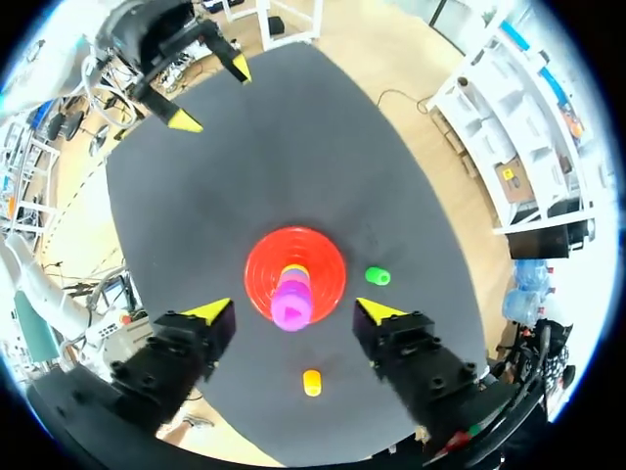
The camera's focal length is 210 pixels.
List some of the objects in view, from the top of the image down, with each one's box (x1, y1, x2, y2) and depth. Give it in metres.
- cardboard box: [430, 110, 451, 134], 1.133 m
- cardboard box: [445, 130, 466, 155], 1.097 m
- cardboard box: [461, 155, 478, 179], 1.073 m
- red plate: [245, 226, 346, 323], 0.336 m
- green plastic cylinder: [365, 266, 390, 286], 0.319 m
- purple plastic cup: [271, 280, 313, 332], 0.147 m
- yellow plastic cylinder: [303, 369, 322, 397], 0.309 m

